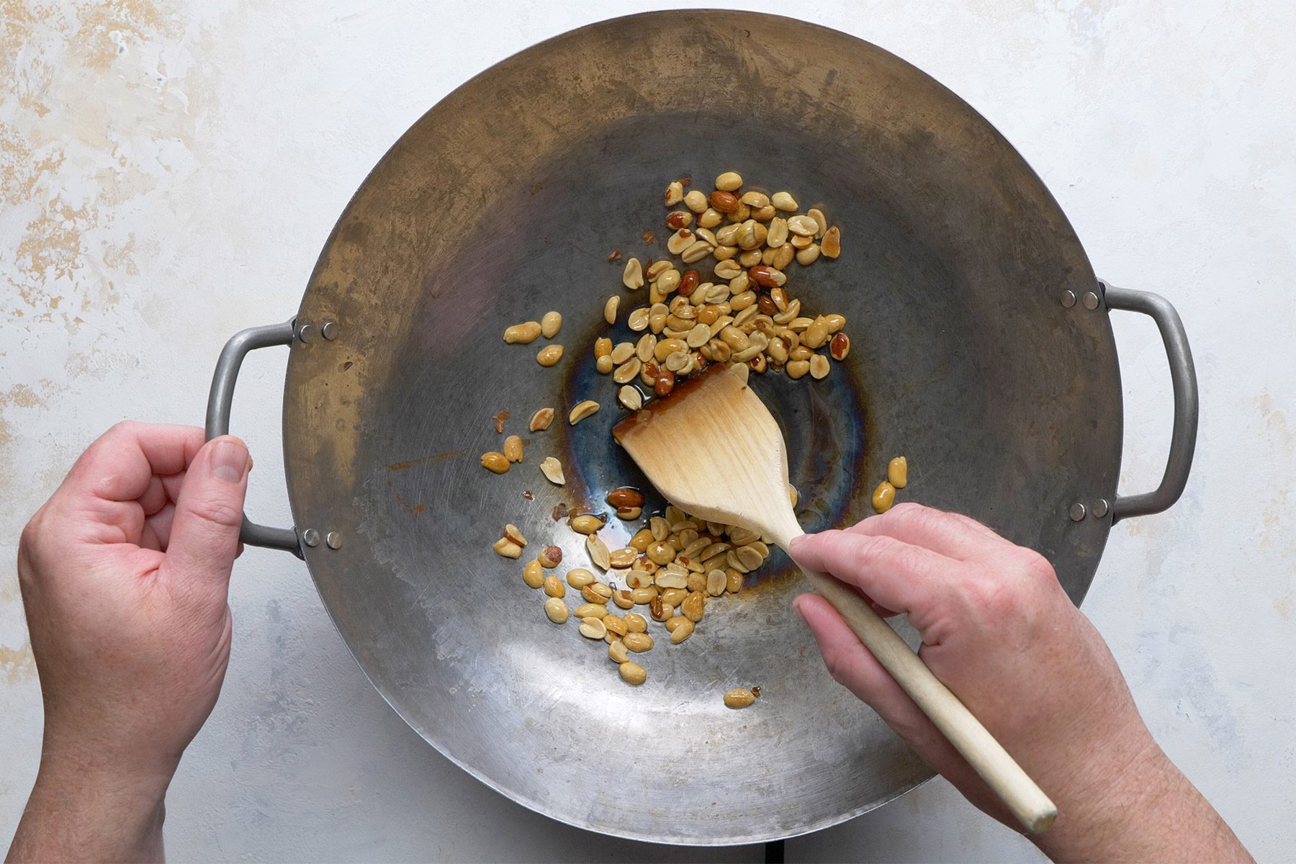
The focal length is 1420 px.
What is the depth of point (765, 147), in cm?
64.6
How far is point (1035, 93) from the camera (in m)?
0.704
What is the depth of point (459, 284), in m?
0.642
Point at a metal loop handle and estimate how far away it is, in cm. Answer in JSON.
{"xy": [1181, 402], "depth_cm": 58.2}
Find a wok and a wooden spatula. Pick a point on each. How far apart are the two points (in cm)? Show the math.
Wok: at (542, 244), depth ~ 65.7 cm
Wooden spatula: at (772, 518), depth ~ 62.9 cm
Difference across the image ~ 16.3 cm
Depth difference = 65.7 - 62.9 = 2.8 cm
Straight-line distance = sqrt(difference across the image**2 + depth difference**2) = sqrt(16.3**2 + 2.8**2) = 16.5 cm
